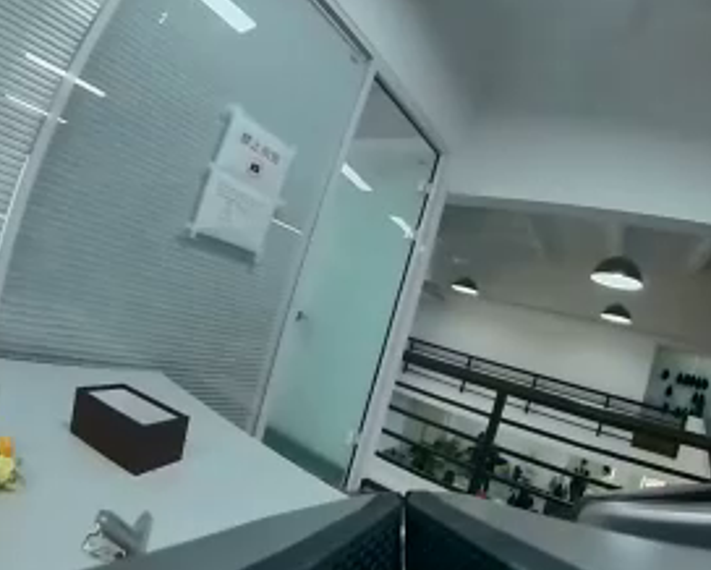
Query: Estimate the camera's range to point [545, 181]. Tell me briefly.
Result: The z-distance from the camera to point [545, 181] is 240.0 centimeters.
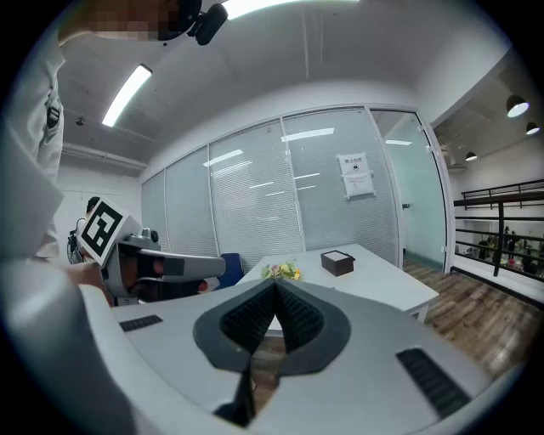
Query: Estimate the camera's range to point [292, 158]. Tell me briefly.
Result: The z-distance from the camera to point [292, 158] is 138.3 centimeters.
